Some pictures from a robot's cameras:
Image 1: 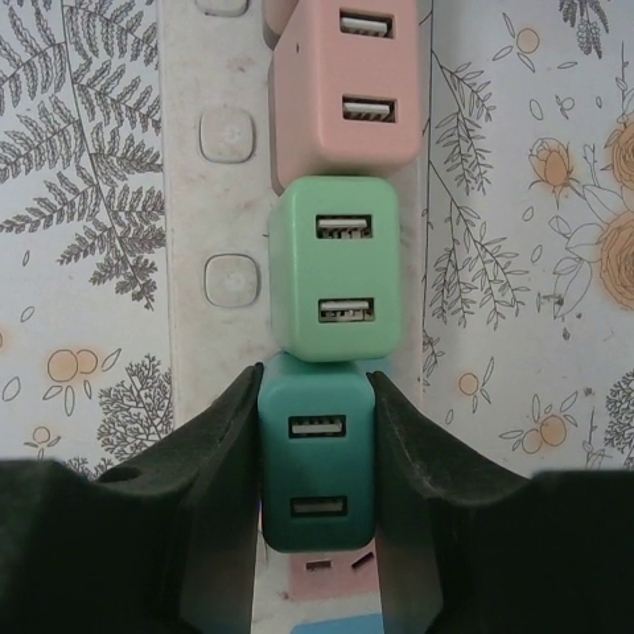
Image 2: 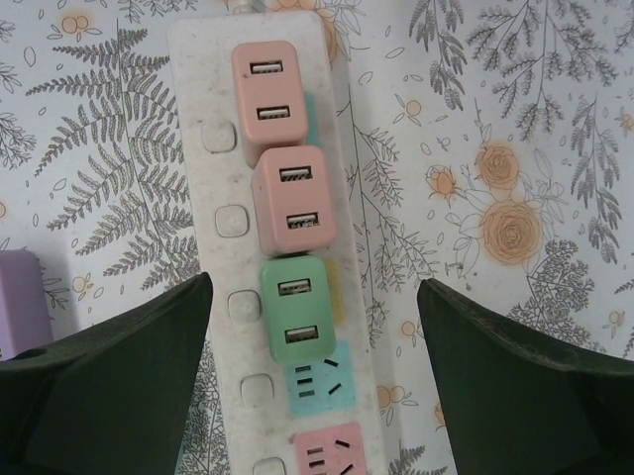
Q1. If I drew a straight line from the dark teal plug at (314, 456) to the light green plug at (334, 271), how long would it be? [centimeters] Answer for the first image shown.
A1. Around 4.0 centimetres.

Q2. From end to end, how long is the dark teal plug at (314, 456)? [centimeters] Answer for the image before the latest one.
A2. It's 4.1 centimetres long.

